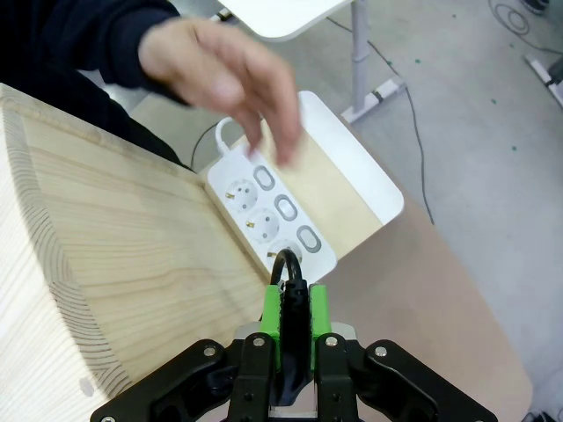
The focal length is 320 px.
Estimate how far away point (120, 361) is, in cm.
11.1
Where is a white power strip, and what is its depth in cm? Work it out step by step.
Pixel: (257, 200)
Edge pixels: (243, 237), (295, 198)
Apparent span = sqrt((295 - 243)^2 + (237 - 198)^2) = 65 px
Physical span: about 7.1 cm
Depth = focal length * physical span / apparent span = 320 * 7.1 / 65 = 35.0 cm
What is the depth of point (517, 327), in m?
1.060
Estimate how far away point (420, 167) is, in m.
1.242
